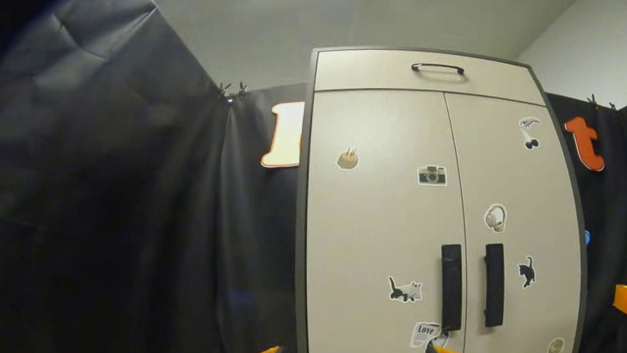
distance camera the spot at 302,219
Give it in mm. 420
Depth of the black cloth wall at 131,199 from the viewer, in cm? 53.7
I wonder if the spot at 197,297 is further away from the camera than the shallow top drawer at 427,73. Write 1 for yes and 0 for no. 1
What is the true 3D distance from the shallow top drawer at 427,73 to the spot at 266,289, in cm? 82.4
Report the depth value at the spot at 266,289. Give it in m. 0.810
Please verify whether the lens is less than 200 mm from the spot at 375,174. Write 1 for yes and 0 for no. 0
